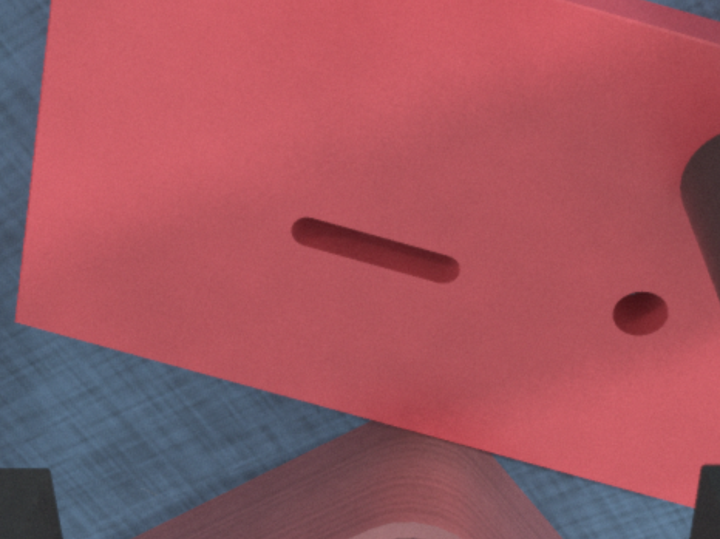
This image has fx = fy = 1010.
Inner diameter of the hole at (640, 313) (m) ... 0.013 metres
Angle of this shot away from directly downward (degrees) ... 34 degrees
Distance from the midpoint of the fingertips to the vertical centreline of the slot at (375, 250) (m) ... 0.020 metres
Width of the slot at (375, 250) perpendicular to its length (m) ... 0.008 metres
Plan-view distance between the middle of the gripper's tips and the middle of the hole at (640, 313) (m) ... 0.064 metres
